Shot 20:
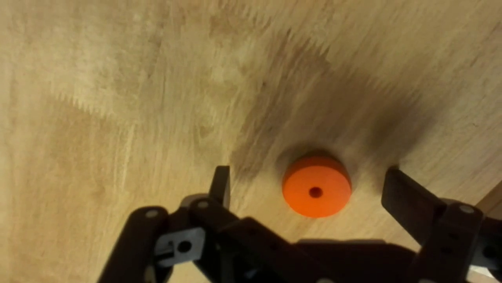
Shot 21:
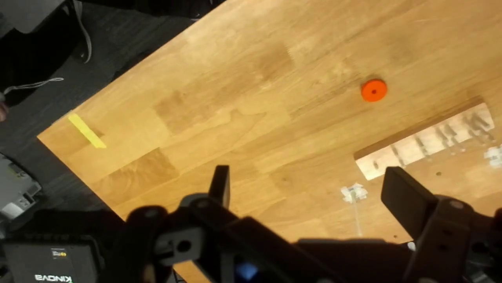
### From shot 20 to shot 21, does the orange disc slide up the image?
Yes.

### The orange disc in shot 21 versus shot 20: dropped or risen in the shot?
Risen.

